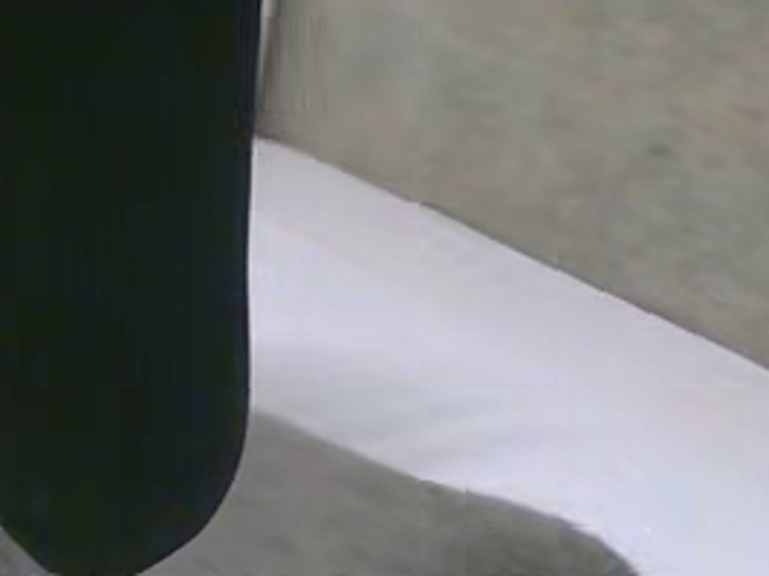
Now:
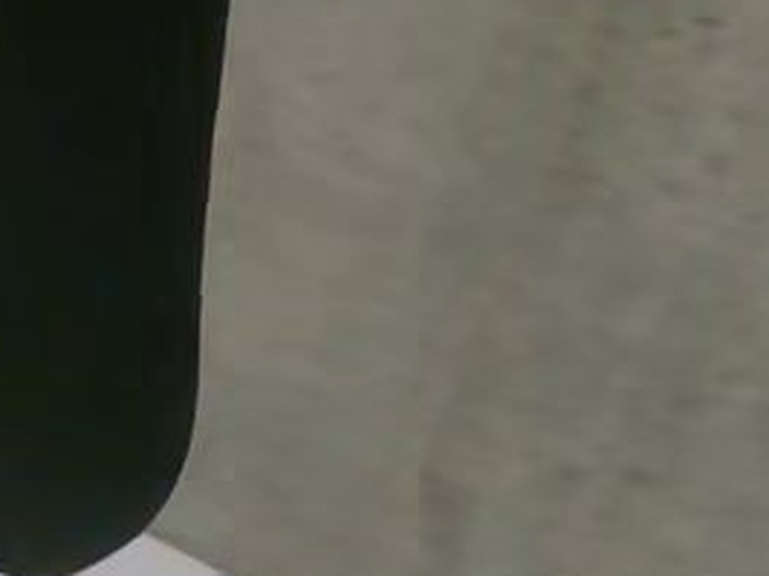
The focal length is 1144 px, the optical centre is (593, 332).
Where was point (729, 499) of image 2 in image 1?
out of view
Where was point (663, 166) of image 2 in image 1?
out of view
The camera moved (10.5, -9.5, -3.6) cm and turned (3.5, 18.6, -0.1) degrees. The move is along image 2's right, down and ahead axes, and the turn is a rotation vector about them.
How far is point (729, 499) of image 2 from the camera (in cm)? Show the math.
In image 1: out of view, so can't triangulate
Estimated depth ≈ 65.5 cm
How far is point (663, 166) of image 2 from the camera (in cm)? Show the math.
In image 1: out of view, so can't triangulate
Estimated depth ≈ 65.5 cm
